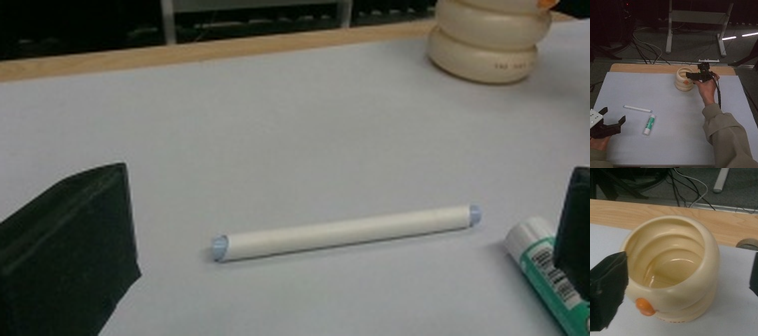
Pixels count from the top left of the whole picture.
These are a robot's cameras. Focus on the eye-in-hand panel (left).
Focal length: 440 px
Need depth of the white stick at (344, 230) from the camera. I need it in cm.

Approximately 23.0 cm.

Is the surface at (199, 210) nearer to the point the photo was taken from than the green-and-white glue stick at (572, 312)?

No

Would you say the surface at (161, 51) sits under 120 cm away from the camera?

Yes

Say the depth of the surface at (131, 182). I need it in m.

Approximately 0.264 m.

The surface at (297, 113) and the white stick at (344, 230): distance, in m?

The distance is about 0.135 m.

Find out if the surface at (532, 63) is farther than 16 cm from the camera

Yes

